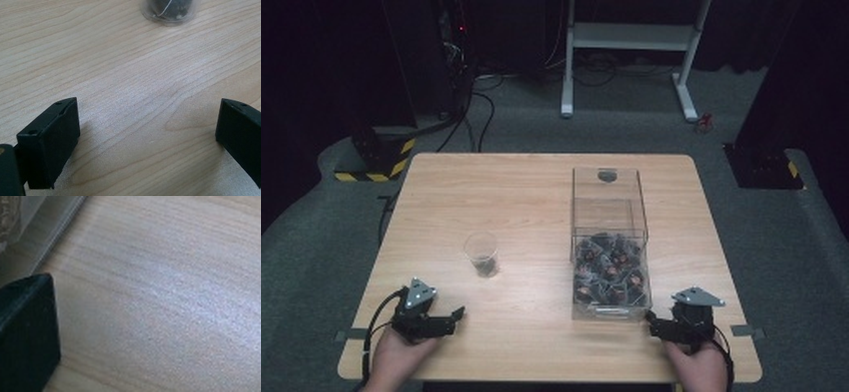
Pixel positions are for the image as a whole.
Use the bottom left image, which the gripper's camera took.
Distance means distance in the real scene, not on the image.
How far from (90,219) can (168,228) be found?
0.03 metres

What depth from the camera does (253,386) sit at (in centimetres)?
9.5

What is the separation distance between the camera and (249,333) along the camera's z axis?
3.97 inches

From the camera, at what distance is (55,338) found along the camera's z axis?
0.10 m

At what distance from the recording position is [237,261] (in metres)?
0.11

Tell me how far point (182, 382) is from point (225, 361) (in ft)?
0.04

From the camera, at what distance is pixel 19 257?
0.12m

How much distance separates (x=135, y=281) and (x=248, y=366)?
40 millimetres

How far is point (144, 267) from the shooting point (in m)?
0.11

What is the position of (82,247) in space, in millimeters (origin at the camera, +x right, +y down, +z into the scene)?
(-14, -14, 118)

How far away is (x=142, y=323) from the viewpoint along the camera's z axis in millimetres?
106

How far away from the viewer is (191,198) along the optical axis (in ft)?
0.40

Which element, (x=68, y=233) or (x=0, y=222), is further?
(x=68, y=233)

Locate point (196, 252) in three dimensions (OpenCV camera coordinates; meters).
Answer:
(0.020, -0.013, 0.113)

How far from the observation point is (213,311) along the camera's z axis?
4.12 inches

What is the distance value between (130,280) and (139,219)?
0.02m

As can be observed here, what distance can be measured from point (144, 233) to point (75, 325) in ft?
0.12

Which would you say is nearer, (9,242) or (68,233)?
(9,242)

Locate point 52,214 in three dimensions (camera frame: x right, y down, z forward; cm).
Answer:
(-2.4, -2.5, 12.0)

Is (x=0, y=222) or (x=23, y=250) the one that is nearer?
(x=0, y=222)
